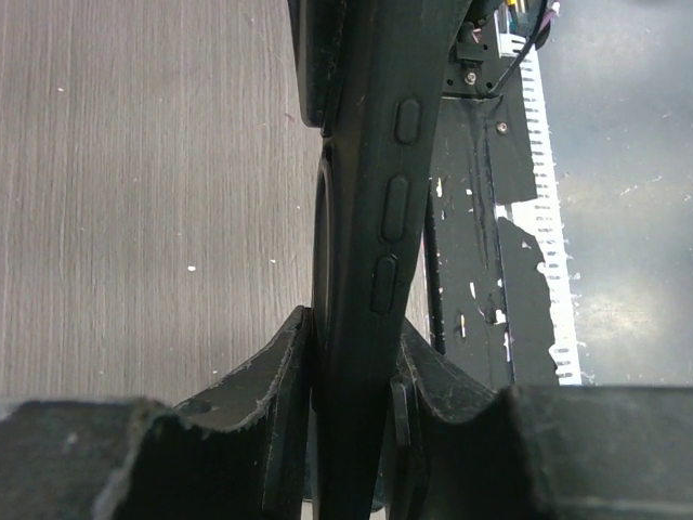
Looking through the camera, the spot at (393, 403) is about 84 millimetres away.
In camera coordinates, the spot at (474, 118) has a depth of 436 millimetres.
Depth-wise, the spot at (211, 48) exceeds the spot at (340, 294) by 314 millimetres.
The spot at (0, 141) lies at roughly 354 millimetres from the camera.
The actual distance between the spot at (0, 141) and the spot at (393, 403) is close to 396 millimetres.
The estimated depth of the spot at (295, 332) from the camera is 119 millimetres.
